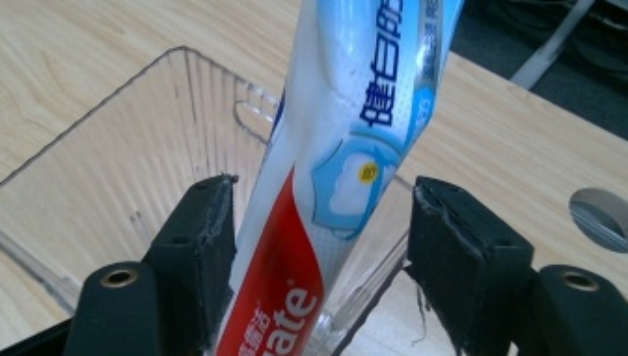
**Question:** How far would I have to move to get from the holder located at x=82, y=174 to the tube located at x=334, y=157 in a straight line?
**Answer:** 10 cm

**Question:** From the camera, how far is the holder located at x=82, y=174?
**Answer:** 15 cm

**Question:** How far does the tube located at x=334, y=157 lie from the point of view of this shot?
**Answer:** 10 cm

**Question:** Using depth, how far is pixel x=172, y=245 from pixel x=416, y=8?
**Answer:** 7 cm

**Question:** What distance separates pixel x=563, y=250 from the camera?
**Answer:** 26 cm

